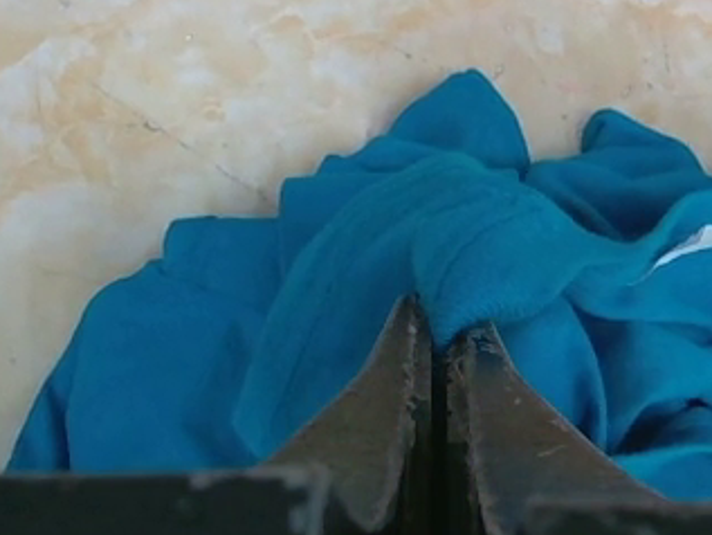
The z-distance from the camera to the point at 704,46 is 38.5 centimeters.
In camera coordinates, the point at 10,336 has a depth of 28.4 centimeters.
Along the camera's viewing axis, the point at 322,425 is 9.4 centimeters out.
